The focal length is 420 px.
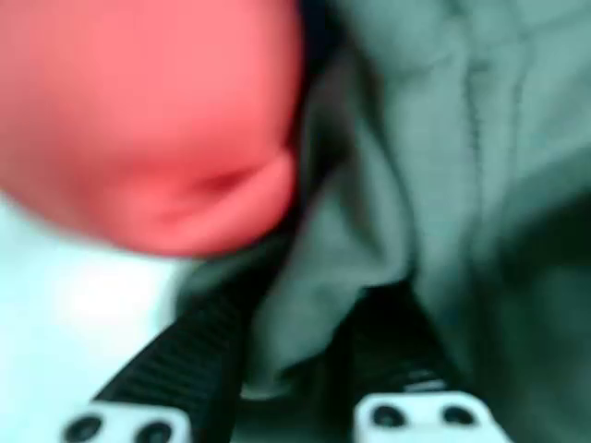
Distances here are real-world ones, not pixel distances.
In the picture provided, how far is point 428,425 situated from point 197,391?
0.142 ft

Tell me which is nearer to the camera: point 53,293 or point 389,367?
point 389,367

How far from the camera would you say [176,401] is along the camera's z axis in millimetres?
80

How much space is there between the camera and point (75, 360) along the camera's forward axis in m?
0.132

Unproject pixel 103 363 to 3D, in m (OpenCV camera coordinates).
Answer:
(-0.057, 0.046, 0.133)

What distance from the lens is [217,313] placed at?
0.344ft

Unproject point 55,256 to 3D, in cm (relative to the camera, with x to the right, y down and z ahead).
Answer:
(-6.4, 1.1, 11.7)

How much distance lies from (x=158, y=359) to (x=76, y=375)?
63mm

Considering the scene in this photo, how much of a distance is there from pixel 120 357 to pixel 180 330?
4.8 centimetres

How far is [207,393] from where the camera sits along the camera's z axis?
0.083 meters

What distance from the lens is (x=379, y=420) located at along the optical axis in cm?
7.6

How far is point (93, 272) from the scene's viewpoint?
0.120 m

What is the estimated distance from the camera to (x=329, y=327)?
0.334 ft

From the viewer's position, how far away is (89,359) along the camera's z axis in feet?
0.434

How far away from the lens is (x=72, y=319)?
126mm

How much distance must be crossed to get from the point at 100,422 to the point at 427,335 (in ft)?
0.228

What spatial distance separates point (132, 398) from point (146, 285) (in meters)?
0.047

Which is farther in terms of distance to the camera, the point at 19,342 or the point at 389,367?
the point at 19,342

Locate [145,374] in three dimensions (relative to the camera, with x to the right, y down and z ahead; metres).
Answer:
(-0.029, 0.032, 0.086)
